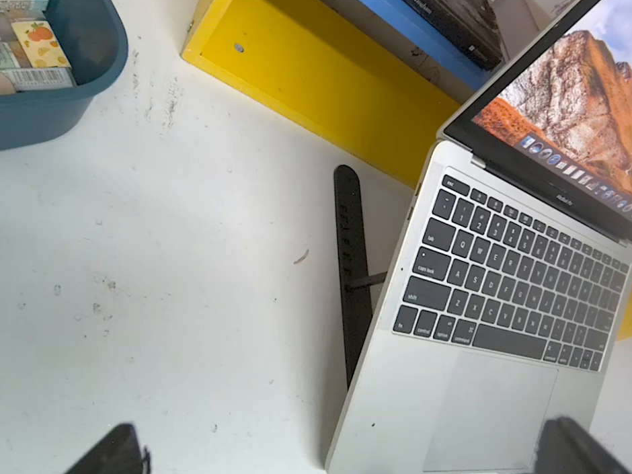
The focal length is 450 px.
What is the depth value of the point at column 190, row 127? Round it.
35 centimeters
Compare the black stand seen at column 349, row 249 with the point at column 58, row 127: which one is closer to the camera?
The point at column 58, row 127
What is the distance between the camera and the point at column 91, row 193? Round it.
29 centimeters
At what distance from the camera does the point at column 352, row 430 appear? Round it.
30 centimeters
